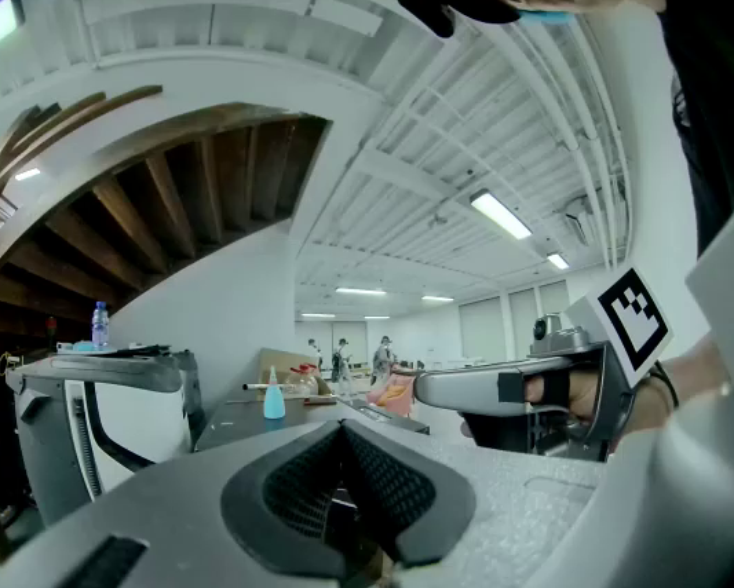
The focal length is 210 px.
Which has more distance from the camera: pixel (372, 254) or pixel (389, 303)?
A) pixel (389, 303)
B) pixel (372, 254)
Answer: A) pixel (389, 303)
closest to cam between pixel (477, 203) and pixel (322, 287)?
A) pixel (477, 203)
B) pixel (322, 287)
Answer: A) pixel (477, 203)
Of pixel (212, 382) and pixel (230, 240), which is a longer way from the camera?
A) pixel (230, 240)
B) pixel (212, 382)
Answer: A) pixel (230, 240)
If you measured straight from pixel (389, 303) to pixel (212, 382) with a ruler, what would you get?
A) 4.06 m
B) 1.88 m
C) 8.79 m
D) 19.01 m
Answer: A) 4.06 m
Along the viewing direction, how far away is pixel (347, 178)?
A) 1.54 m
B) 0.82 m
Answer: A) 1.54 m
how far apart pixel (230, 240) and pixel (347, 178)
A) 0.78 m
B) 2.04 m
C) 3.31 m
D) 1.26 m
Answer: D) 1.26 m
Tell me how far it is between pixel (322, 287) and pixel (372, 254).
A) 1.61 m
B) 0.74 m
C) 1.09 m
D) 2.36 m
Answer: A) 1.61 m
